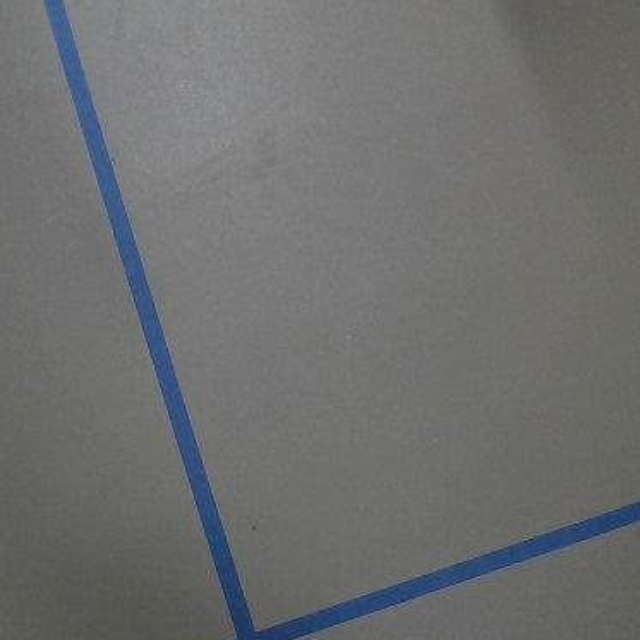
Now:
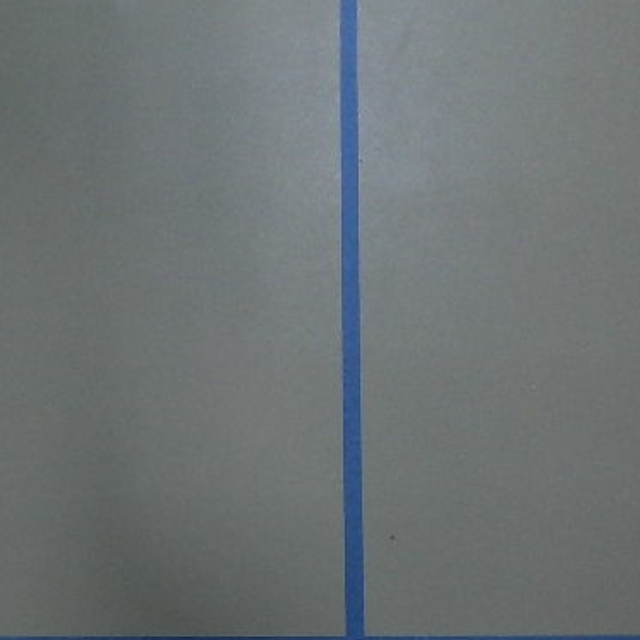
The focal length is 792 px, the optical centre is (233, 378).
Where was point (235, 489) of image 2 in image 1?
[87, 531]
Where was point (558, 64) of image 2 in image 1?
[282, 0]
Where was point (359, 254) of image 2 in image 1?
[140, 256]
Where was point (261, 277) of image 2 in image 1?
[48, 309]
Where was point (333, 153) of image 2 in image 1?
[83, 159]
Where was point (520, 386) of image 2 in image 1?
[336, 340]
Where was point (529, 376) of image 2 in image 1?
[341, 327]
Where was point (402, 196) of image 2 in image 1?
[165, 183]
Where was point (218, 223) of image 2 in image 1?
out of view
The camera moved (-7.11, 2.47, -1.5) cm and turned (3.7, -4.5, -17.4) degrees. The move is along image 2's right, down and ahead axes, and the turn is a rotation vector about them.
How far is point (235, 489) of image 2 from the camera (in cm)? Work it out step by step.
Match in image 1: (87, 531)
Lens distortion: small
With the camera's turn undone = (87, 531) rotated by (-3.7, 4.5, 17.4) degrees = (102, 540)
Disparity in x = 102 - 235 = -133 px
Pixels from centre = 102 - 233 = -131 px
Depth = (focal length * move right - pixels from centre * move ahead) / disparity = (792 * (-7.11) - (-131) * (-1.5)) / (-133) = (-5631.12 - 196.5) / (-133) = -5827.62 / (-133) = 43.8 cm
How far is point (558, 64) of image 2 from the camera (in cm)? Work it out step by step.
Match in image 1: (282, 0)
Lens distortion: small
With the camera's turn undone = (282, 0) rotated by (-3.7, 4.5, 17.4) degrees = (444, 96)
Disparity in x = 444 - 558 = -114 px
Pixels from centre = 444 - 233 = 211 px
Depth = (focal length * move right - pixels from centre * move ahead) / disparity = (792 * (-7.11) - 211 * (-1.5)) / (-114) = (-5631.12 - (-316.5)) / (-114) = -5314.62 / (-114) = 46.6 cm
